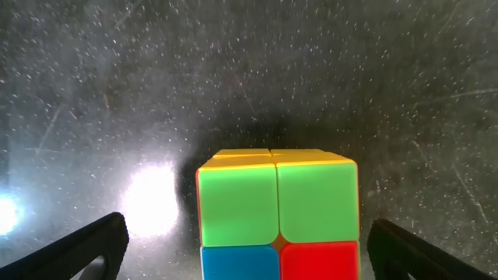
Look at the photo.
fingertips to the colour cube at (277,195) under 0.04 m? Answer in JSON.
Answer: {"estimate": true}
